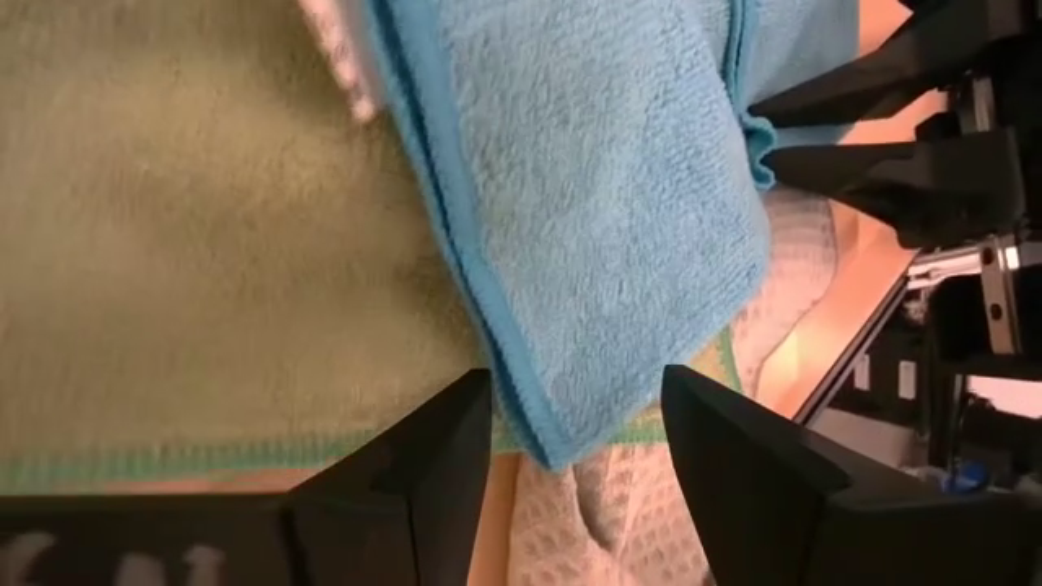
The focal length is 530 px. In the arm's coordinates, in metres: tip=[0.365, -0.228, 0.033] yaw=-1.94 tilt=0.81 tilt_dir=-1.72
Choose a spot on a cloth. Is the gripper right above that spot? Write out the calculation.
Cloth: at (588, 145)
Where the gripper would land: (537, 378)
Offset right in the image: about 0.014 m
Offset up in the image: about 0.050 m
Image right, in the arm's axes = (cos(yaw), sin(yaw)) = (cos(-1.94), sin(-1.94)) = (-0.361, -0.933)
Image up, in the arm's axes = (-sin(yaw), cos(yaw)) = (0.933, -0.361)
Move = offset right * image right + offset up * image up = 0.014 * (-0.361, -0.933) + 0.050 * (0.933, -0.361) = (0.042, -0.031) m
Target = tip + move = (0.365, -0.228) + (0.042, -0.031) = (0.407, -0.259) m
Length of the move = sqrt(0.042^2 + (-0.031)^2) = 0.052 m
Lined up (within 0.02 m)? 0.052 >= 0.02, so no
